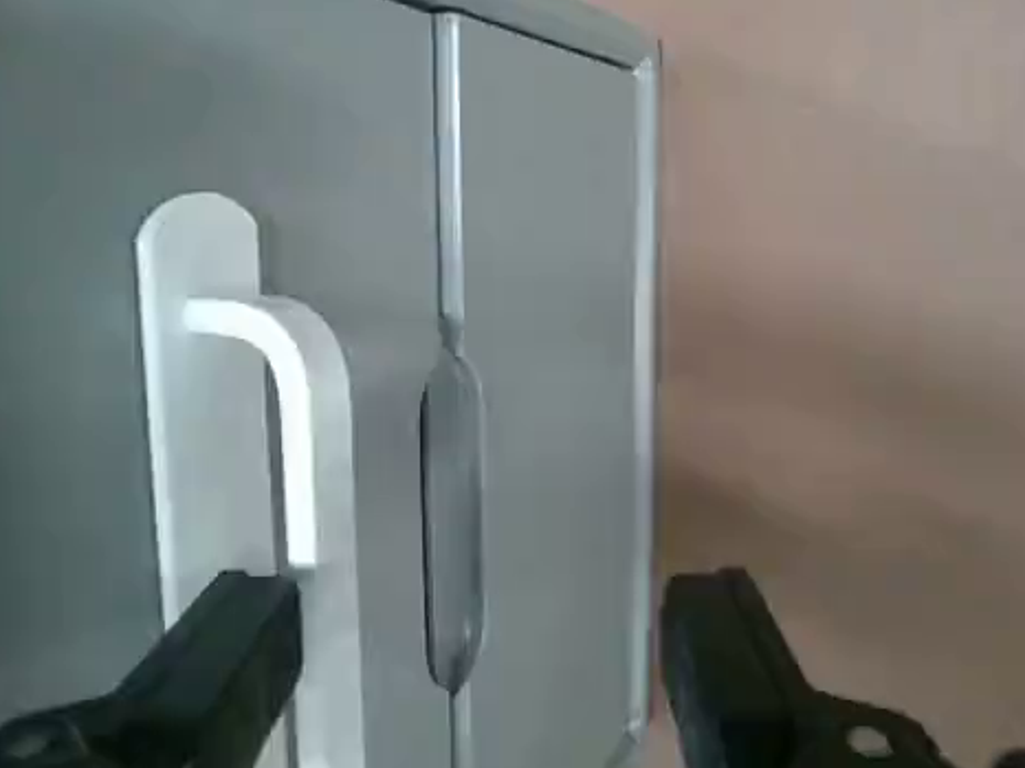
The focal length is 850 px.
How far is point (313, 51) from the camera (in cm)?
20.1
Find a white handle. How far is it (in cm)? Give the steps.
Location: (218, 511)
Edge pixels: (158, 525), (353, 510)
Size in pixels = √((353 - 158)² + (525 - 510)²) = 196 px
Real size ≈ 3.9 cm
Depth = focal length × real size / size in pixels = 850 × 3.9 / 196 = 16.9 cm
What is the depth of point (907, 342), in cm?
35.1
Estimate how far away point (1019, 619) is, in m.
0.344
